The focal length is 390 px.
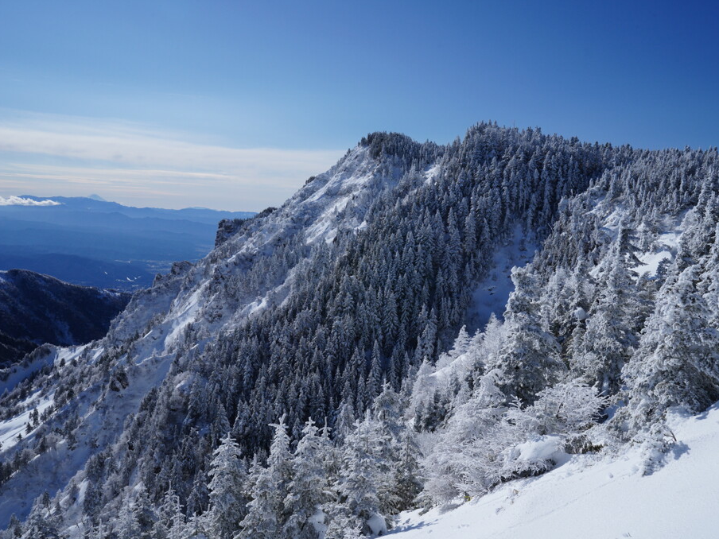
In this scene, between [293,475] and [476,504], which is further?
[293,475]

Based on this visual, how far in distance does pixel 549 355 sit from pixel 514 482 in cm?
1059

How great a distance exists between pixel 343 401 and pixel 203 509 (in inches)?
1096

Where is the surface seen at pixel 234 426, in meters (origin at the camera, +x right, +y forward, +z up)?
(-24.33, 77.54, -30.72)

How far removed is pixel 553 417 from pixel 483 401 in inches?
205

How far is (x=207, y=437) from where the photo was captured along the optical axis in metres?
78.8

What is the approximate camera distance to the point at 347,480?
23333 millimetres

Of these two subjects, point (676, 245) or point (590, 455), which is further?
point (676, 245)

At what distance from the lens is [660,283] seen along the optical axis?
44148 millimetres

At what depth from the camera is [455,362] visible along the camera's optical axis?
175 ft

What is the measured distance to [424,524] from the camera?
68.8 feet

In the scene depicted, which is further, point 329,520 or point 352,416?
point 352,416

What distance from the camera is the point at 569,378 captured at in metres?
27.2

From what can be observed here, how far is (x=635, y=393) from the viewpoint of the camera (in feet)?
56.9

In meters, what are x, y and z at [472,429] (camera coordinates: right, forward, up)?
(7.38, 25.19, -10.42)

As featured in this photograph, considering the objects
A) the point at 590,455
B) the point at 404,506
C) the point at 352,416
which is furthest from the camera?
the point at 352,416

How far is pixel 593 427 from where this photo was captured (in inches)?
758

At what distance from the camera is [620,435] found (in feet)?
57.7

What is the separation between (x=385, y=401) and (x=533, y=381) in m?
10.4

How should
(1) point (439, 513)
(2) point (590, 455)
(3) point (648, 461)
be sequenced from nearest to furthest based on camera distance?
1. (3) point (648, 461)
2. (2) point (590, 455)
3. (1) point (439, 513)

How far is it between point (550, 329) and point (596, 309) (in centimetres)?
711

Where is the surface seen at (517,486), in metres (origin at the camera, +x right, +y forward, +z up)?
(7.59, 18.54, -10.45)

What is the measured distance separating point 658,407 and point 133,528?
35392 mm
